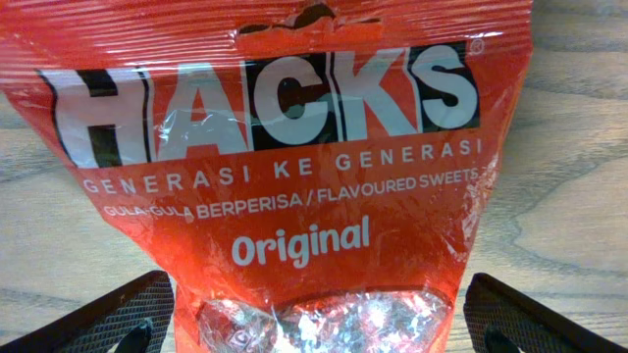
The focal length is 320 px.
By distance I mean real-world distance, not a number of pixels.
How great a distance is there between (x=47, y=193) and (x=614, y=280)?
8.56 inches

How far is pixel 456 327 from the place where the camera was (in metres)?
0.142

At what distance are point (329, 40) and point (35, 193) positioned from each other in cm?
10.0

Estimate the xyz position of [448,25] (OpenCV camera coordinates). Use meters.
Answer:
(0.028, -0.032, 0.067)

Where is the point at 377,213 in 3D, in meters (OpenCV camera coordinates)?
(0.013, 0.008, 0.068)

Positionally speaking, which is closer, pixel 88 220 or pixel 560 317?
pixel 560 317

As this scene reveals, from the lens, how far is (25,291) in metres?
0.115

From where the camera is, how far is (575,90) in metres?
0.094

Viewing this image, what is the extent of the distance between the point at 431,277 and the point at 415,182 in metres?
0.025

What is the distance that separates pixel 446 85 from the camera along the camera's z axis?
0.068 metres

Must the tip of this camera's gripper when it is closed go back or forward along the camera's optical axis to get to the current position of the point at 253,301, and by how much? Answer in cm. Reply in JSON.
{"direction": "back", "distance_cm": 2.6}

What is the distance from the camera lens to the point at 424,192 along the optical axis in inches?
2.74

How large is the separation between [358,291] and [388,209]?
20 mm

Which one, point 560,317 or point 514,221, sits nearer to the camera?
point 560,317

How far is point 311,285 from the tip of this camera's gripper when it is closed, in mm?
28

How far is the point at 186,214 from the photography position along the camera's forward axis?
2.47 inches

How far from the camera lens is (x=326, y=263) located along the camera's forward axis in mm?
68

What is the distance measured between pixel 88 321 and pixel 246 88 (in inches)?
2.30

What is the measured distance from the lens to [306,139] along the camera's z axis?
63 mm

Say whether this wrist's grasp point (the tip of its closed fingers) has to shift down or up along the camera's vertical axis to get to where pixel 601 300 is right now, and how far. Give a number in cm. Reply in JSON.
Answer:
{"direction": "down", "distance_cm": 2.1}

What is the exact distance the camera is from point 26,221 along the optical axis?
101mm

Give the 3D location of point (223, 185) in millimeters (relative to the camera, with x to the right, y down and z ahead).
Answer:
(-18, 2, 62)

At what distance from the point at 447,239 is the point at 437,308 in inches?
0.77

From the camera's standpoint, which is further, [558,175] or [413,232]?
[558,175]

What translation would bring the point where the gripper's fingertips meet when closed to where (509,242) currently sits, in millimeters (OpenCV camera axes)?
(75, -9, 25)
